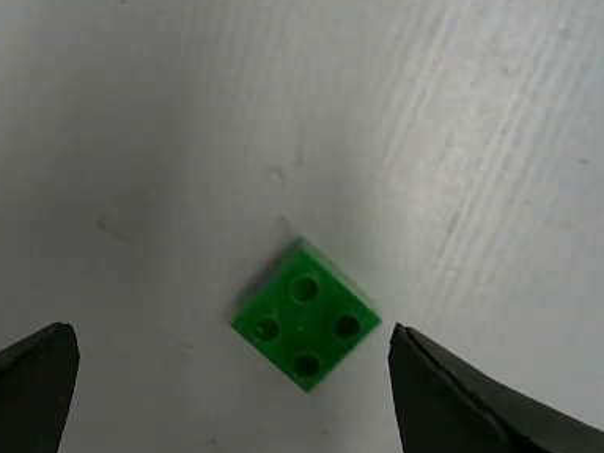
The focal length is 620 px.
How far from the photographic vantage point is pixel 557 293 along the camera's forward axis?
0.642 ft

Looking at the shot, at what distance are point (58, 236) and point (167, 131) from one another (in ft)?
0.161

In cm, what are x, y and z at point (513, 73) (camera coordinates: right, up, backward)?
(6.0, 4.4, -18.4)

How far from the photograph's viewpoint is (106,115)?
18.6 centimetres

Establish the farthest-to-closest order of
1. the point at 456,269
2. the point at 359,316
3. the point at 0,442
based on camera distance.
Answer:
the point at 456,269 > the point at 359,316 > the point at 0,442

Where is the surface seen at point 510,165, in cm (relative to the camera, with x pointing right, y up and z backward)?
(6.2, 1.8, -18.9)

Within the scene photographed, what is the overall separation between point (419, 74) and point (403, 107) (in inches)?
0.40

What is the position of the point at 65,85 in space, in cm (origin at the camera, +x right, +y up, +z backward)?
(-7.2, 4.3, -18.5)

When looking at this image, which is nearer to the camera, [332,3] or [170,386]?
[332,3]

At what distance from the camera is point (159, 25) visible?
0.596 ft

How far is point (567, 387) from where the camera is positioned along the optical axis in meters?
0.201

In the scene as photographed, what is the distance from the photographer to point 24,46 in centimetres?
18.3

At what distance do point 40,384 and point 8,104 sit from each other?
0.104 metres

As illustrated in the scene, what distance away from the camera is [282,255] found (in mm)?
193

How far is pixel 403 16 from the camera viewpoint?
0.182 metres

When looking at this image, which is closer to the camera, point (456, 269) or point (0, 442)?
point (0, 442)

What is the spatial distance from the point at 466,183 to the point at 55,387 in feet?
0.422

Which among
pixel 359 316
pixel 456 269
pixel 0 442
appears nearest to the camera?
pixel 0 442

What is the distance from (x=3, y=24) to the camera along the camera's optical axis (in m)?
0.182

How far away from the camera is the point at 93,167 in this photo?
0.189 meters

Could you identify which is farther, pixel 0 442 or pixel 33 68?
pixel 33 68

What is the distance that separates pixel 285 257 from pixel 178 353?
0.048m

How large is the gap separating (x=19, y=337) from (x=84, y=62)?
92mm
